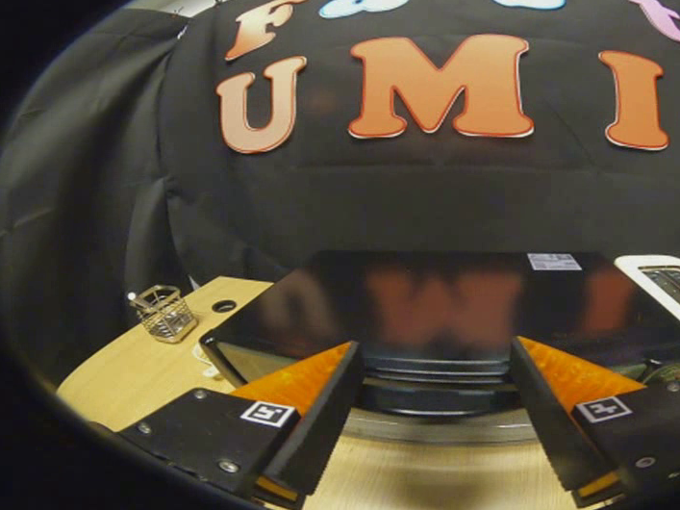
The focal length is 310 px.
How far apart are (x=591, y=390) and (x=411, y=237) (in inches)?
22.21

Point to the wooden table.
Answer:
(130, 371)

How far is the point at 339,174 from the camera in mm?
648

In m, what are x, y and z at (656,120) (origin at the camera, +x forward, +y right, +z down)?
(0.326, 0.601, -0.317)

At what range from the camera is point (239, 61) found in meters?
0.664

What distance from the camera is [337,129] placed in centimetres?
61.5

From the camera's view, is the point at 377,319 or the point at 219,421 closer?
the point at 219,421

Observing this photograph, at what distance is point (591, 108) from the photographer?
1.275 ft

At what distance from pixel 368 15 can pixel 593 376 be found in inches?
30.69

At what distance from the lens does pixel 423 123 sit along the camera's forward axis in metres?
0.539

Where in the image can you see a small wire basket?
[163,314]

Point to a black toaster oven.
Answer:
(438,304)

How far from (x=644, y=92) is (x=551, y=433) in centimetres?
72.4

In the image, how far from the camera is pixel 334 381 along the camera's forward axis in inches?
4.92

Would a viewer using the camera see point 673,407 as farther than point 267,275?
No

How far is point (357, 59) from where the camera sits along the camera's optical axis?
0.545m

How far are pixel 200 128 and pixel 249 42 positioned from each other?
301 mm

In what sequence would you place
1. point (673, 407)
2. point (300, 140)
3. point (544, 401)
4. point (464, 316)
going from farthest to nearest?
point (300, 140), point (464, 316), point (544, 401), point (673, 407)

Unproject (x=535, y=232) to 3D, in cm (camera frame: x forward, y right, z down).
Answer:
(52.1, 37.2, -4.9)

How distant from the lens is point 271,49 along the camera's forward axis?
0.618 metres
